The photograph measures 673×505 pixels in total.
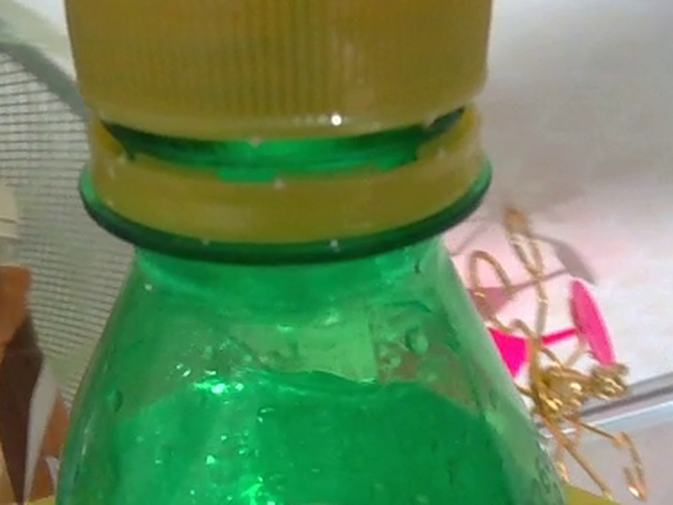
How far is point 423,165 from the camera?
6.7 centimetres

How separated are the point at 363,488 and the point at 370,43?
39 millimetres

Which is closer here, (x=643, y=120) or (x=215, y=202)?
(x=215, y=202)

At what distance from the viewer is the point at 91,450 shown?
0.224ft

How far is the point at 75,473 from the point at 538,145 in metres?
0.417

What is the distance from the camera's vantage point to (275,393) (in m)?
0.065

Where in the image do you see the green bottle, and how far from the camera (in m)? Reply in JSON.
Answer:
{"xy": [309, 475], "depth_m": 0.063}

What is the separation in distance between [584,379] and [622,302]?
0.680 feet

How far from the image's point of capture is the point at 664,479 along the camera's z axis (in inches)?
29.92

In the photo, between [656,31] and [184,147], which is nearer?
[184,147]

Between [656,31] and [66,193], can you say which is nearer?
[66,193]

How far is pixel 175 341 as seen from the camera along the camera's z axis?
0.068 m

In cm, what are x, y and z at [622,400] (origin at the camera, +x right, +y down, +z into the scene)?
(32.7, 17.0, 80.0)

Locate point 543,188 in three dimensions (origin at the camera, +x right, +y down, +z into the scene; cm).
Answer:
(14.0, -4.3, 48.4)

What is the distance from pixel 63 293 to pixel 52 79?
7.1 centimetres

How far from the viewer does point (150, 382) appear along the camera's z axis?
6.8 centimetres

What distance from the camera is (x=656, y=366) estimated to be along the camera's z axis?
0.754 m

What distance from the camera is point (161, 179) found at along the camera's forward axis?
0.213 feet
